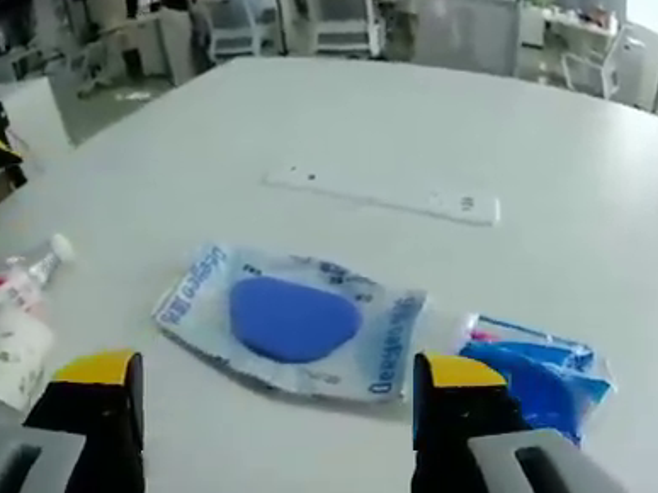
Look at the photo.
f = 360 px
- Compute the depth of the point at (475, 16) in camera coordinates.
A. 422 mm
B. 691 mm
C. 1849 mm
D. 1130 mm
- D
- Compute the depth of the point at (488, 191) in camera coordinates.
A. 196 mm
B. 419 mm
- B
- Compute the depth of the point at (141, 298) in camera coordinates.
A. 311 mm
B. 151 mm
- A
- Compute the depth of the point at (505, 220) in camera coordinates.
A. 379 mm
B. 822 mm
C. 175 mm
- A
